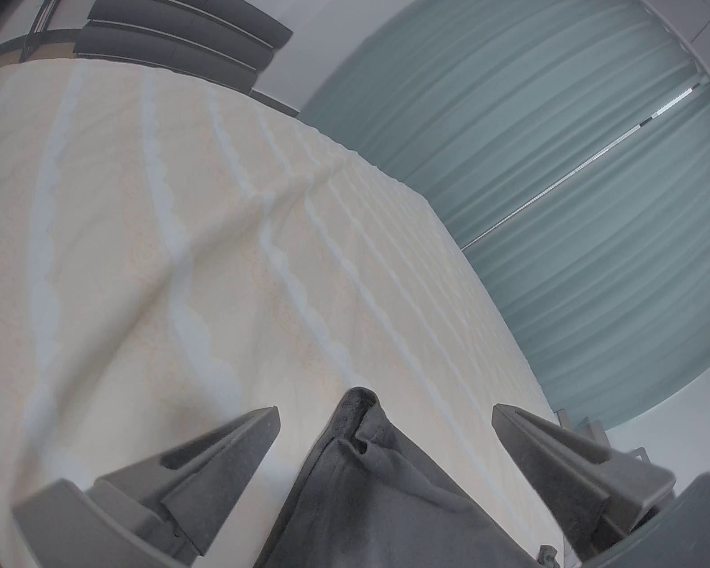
For the spot at pixel 263,129 versus the spot at pixel 495,182, the deeper object is the spot at pixel 495,182.
The range from the camera to the spot at pixel 400,138 is 1289 millimeters.
The spot at pixel 303,98 has a depth from the camera of 1583 millimeters.
